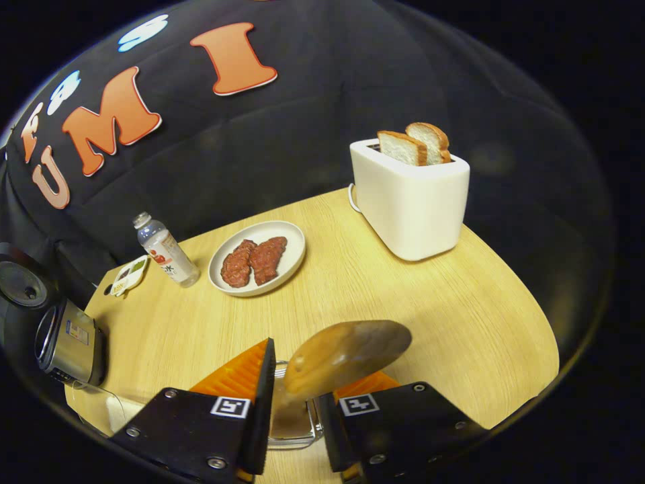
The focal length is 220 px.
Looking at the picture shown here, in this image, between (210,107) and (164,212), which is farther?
(164,212)

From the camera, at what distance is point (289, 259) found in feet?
1.25

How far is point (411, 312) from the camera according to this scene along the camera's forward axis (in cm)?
25.1

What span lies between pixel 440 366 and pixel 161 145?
748 millimetres

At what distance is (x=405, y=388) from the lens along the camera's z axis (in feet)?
0.24

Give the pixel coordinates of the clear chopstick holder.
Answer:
(293, 437)

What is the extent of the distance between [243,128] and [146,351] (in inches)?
23.88

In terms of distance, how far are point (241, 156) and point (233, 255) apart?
295mm

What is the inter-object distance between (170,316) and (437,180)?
506 millimetres

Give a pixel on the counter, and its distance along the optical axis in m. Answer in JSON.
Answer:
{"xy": [461, 323], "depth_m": 0.215}

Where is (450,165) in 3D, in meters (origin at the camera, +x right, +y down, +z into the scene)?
(0.160, -0.103, 0.214)

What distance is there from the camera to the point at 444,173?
213 millimetres

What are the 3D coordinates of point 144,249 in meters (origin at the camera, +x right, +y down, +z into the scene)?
(-0.652, 0.029, 0.594)

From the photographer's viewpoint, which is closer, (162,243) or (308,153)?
(162,243)

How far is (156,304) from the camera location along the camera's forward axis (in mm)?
359

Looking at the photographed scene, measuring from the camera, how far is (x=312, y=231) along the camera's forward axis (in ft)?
1.48

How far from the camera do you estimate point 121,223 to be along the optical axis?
49.9 cm

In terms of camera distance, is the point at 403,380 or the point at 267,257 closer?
the point at 403,380

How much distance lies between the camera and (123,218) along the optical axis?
0.49m

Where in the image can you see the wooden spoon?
(347, 350)
